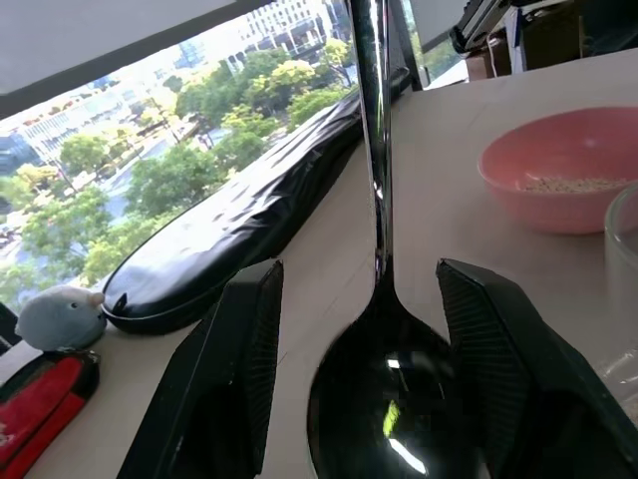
Please tell me the depth of the point at (14, 74) as seen from the camera. (Unit: m) Leave out the unit. -> 0.43
Point to a pink bowl. Not visible? Then just say 'skip'. -> (559, 174)
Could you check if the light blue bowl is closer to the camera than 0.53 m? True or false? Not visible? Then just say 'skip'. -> skip
What is the distance between the camera and the point at (157, 326) (m)? Leave out the unit. -> 0.37
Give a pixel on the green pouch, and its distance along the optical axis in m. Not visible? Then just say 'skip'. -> skip
